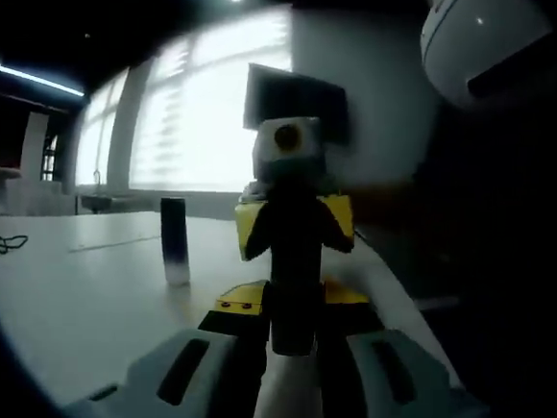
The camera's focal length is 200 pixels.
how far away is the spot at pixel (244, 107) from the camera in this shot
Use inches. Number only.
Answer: 34.6
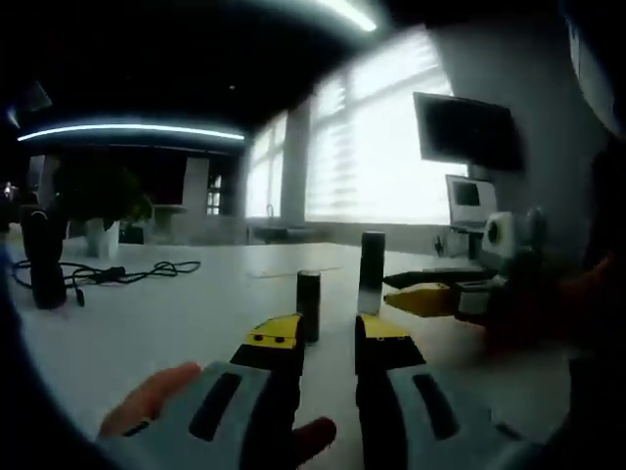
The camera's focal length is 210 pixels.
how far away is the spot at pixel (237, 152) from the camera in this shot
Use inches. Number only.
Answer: 168.1
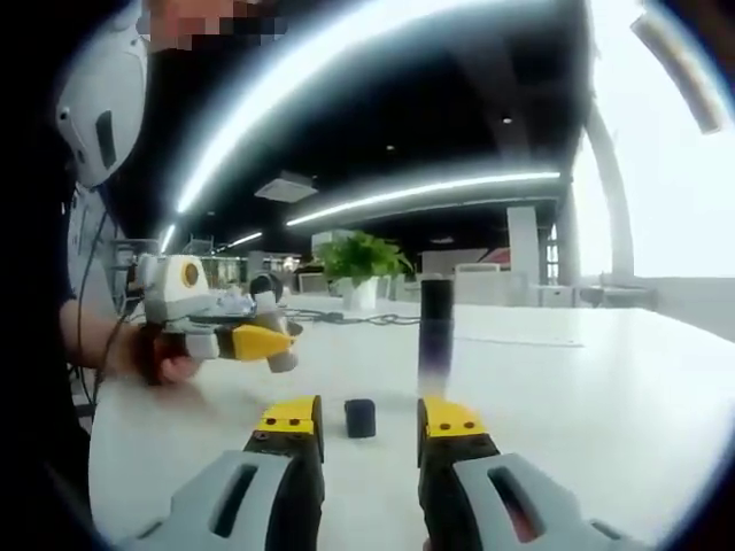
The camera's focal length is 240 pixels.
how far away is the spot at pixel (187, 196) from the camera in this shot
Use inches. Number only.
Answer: 133.9
